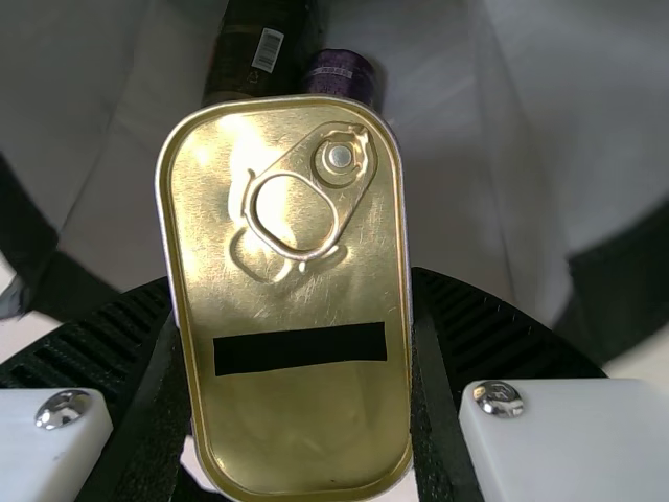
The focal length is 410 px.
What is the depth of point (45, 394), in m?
0.065
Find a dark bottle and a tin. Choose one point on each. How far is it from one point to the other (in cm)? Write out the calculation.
Dark bottle: at (255, 51), depth ~ 28.2 cm
Tin: at (298, 407), depth ~ 9.6 cm
Difference in the image plane ~ 18.0 cm
Depth difference = 28.2 - 9.6 = 18.6 cm
Distance = sqrt(difference in the image plane**2 + depth difference**2) = sqrt(18.0**2 + 18.6**2) = 25.9 cm
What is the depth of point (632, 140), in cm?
30.1
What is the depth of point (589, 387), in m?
0.064
